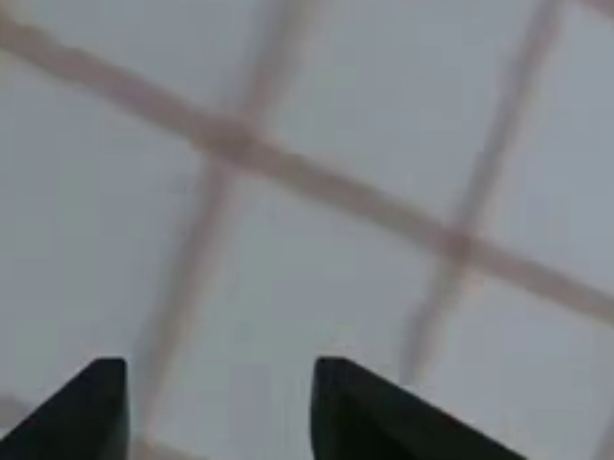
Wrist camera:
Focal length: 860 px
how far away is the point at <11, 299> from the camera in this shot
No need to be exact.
about 16 cm

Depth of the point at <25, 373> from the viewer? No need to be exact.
about 16 cm

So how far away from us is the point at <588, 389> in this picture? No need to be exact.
about 22 cm

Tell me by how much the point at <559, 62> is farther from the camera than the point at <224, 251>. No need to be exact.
about 3 cm

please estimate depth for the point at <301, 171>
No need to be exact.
about 18 cm

